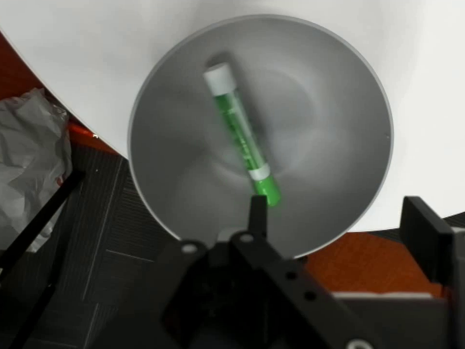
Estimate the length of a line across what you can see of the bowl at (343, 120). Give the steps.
Actual size ≈ 16.5 cm
Edges: (131, 112), (391, 153)
Apparent size = sqrt((391 - 131)^2 + (153 - 112)^2) = 263 px
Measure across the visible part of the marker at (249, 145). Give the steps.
Actual size ≈ 11.8 cm
Edges: (214, 65), (275, 204)
Apparent size = sqrt((275 - 214)^2 + (204 - 65)^2) = 152 px
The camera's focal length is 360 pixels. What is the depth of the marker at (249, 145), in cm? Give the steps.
Distance from the camera = focal length * actual size / apparent size = 360 * 11.8 / 152 = 27.9 cm
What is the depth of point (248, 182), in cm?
30.1
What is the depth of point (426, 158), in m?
0.32
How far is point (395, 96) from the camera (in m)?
0.29
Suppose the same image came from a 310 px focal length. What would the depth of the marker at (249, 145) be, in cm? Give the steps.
Distance from the camera = focal length * actual size / apparent size = 310 * 11.8 / 152 = 24.1 cm
